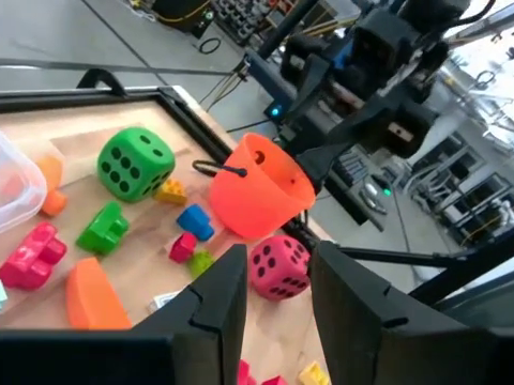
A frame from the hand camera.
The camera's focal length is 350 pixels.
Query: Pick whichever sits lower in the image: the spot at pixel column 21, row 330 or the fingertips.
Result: In the image, the spot at pixel column 21, row 330 appears lower than the fingertips.
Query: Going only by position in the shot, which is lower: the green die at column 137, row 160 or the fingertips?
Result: The fingertips are lower in the shot.
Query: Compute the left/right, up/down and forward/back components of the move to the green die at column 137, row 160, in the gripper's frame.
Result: Using the gripper's own axes, the move from the fingertips to the green die at column 137, row 160 is 0.157 meters to the left, 0.060 meters down and 0.357 meters forward.
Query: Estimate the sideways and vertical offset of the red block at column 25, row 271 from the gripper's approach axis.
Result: The alignment correction needed for the red block at column 25, row 271 in the tool frame is 0.209 meters to the left and 0.113 meters down.
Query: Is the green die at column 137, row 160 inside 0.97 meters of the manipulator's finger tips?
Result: Yes
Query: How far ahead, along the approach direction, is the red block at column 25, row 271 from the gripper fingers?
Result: For the fingertips to be even with the red block at column 25, row 271, the arm must advance 0.170 meters.
